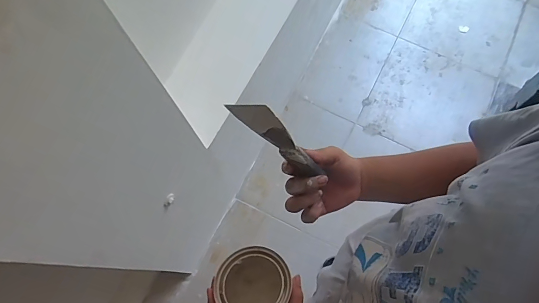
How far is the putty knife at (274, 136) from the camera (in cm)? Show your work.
Opposite edges: (243, 104), (319, 176)
Actual size across the view ~ 12.0 cm
Size in the image = sqrt((319 - 243)**2 + (176 - 104)**2) = 105 px
Focal length ~ 350 px
Distance = focal length * actual size / size in the image = 350 * 12.0 / 105 = 40.0 cm
